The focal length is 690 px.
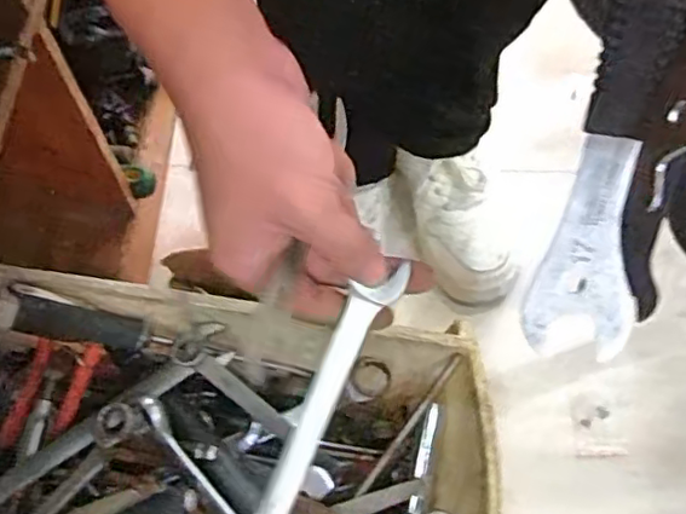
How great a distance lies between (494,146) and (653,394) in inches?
15.00

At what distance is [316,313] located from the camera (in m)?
0.332

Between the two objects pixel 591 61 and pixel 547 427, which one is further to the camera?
pixel 591 61

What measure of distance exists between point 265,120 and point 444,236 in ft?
1.566

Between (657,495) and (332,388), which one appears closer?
(332,388)

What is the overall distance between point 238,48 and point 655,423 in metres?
0.589

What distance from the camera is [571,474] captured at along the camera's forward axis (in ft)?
2.222

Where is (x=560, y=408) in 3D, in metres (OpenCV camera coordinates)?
(0.216, 0.151, 0.687)

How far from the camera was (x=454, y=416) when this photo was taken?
555 mm

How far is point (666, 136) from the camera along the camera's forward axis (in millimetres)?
284

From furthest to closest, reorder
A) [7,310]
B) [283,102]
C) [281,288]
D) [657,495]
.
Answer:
[657,495]
[7,310]
[281,288]
[283,102]

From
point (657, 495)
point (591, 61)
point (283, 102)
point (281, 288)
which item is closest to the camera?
point (283, 102)

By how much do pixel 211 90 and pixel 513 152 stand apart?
0.700 m

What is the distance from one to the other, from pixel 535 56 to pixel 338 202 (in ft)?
2.277

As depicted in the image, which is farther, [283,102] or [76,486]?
[76,486]

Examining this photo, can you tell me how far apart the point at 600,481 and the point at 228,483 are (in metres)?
0.393

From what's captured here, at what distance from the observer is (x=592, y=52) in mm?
868

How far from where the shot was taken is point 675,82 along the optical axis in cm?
28.3

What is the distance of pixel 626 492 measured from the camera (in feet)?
2.186

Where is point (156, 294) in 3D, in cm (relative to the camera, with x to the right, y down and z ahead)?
(-13.7, 2.8, 49.5)

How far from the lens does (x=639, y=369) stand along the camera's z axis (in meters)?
0.669

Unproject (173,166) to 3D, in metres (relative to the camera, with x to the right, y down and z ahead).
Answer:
(-0.209, -0.110, 0.847)

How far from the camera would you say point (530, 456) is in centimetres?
67.9
